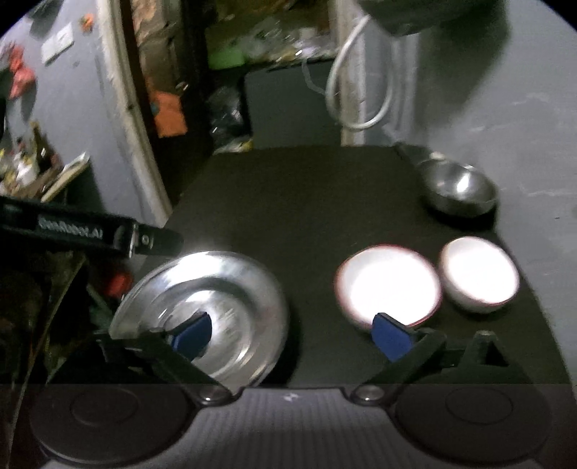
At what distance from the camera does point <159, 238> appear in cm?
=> 16.0 centimetres.
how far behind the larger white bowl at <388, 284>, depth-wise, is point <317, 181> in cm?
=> 19.8 centimetres.
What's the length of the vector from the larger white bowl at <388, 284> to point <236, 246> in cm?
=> 18.0 centimetres.
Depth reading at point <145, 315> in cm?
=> 22.7 centimetres.
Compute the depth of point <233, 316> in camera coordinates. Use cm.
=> 22.8 centimetres.
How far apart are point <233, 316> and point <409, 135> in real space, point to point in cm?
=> 60.4 centimetres.
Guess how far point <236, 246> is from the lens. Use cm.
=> 31.3 centimetres.
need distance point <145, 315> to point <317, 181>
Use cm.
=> 30.9 centimetres.
